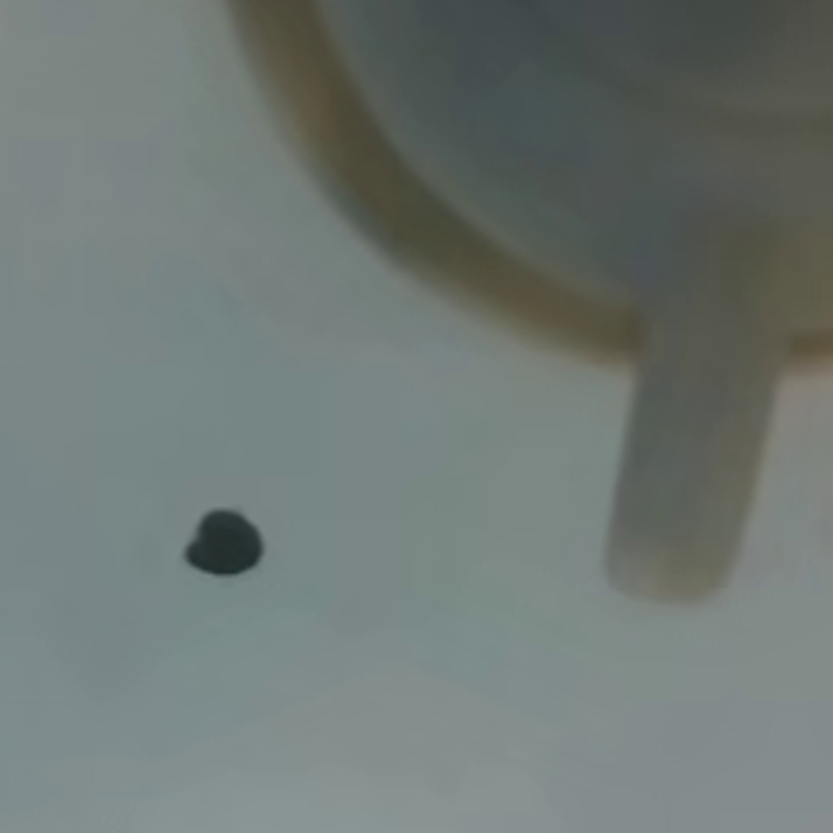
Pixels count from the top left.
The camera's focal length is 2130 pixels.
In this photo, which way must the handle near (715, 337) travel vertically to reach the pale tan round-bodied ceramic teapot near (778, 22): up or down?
up
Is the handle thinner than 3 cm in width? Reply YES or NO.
YES
